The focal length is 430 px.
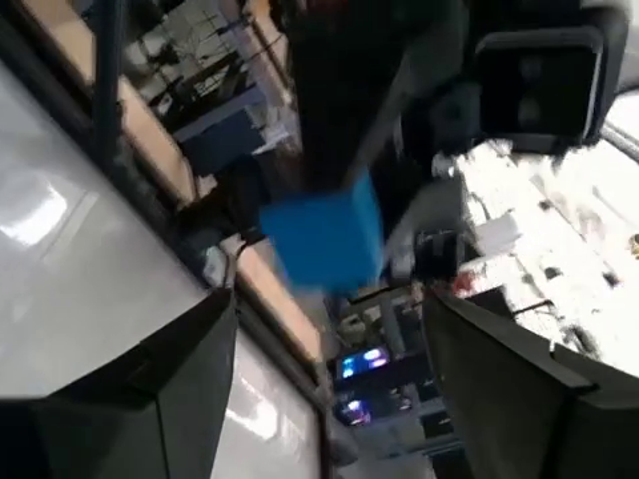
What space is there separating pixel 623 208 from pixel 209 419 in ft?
14.630

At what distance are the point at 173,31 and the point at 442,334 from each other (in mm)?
2850

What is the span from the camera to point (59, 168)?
1.200 ft

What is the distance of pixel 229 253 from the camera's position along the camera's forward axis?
1.896 feet

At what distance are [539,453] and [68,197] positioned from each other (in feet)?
1.309

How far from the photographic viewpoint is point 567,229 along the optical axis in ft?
12.988

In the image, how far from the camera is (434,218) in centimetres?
19.0

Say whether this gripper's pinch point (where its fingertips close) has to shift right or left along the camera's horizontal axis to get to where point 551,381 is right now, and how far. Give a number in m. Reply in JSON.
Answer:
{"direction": "right", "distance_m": 0.032}

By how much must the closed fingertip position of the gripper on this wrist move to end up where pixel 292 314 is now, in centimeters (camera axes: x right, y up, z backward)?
(-4.8, -10.9, -61.8)

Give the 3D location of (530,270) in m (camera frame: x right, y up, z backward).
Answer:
(1.860, -0.277, -3.983)

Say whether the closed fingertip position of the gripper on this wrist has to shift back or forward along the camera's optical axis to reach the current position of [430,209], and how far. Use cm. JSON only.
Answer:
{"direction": "forward", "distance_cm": 7.7}

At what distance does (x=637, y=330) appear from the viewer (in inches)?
142.00

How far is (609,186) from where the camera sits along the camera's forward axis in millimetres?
3795

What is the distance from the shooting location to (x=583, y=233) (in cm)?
388.9

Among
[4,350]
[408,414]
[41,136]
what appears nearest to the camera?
[4,350]

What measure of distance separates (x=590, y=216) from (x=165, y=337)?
4.451 m

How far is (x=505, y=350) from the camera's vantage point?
0.074m

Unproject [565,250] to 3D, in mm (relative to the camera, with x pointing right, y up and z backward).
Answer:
(2122, -98, -3919)

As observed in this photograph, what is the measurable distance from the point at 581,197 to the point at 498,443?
4441 millimetres

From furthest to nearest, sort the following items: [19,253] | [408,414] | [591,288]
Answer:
[591,288], [408,414], [19,253]

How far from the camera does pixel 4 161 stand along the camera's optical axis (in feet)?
1.030

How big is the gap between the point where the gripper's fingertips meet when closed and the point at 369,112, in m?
0.069

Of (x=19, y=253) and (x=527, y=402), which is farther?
(x=19, y=253)

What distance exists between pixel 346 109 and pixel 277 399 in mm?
510

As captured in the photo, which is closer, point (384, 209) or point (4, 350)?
point (384, 209)

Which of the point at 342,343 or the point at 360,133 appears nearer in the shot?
the point at 360,133

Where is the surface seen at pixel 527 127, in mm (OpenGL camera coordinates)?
(89, 48, -193)
